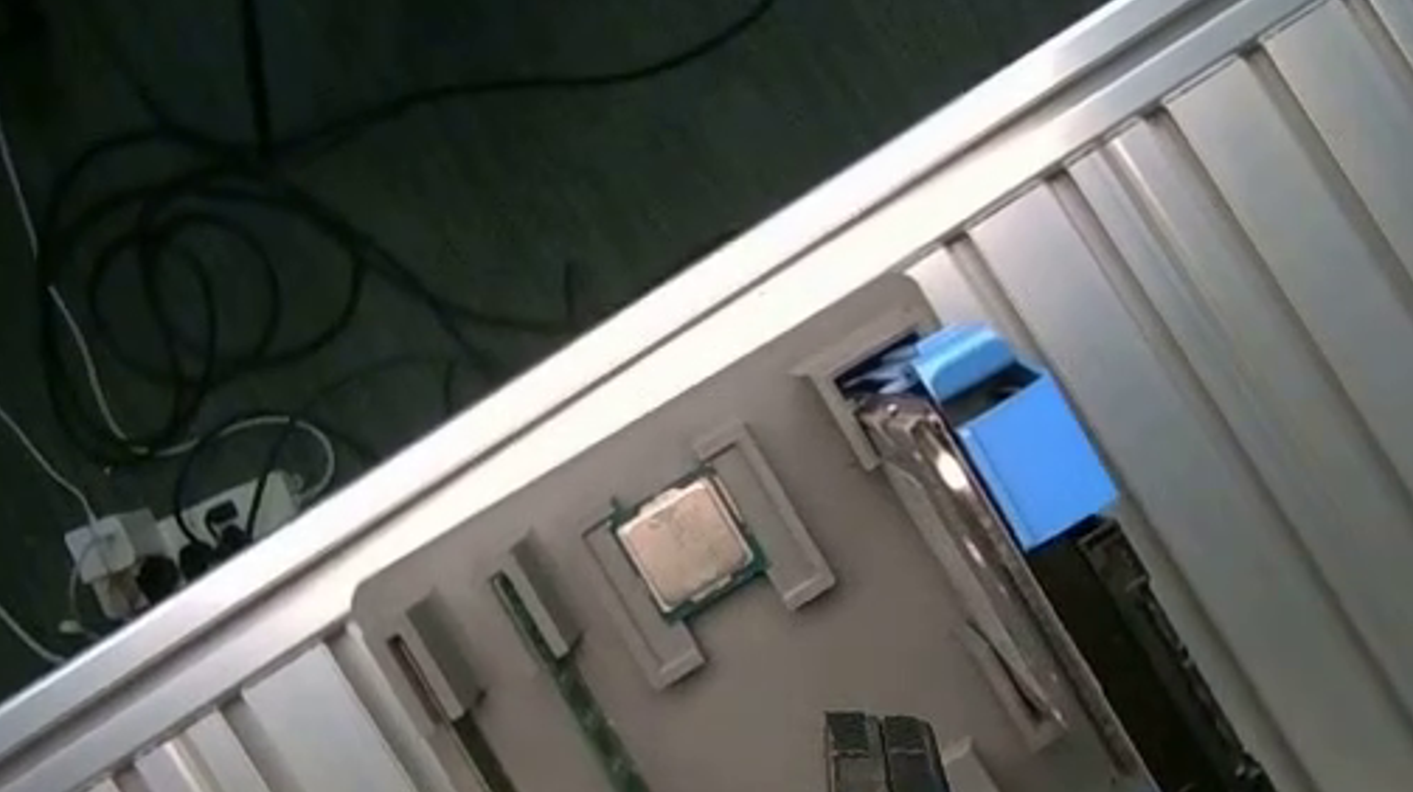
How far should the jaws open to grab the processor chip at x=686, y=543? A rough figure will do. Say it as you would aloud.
Three centimetres.
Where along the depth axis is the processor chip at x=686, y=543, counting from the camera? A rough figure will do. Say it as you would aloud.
Thirty-four centimetres.
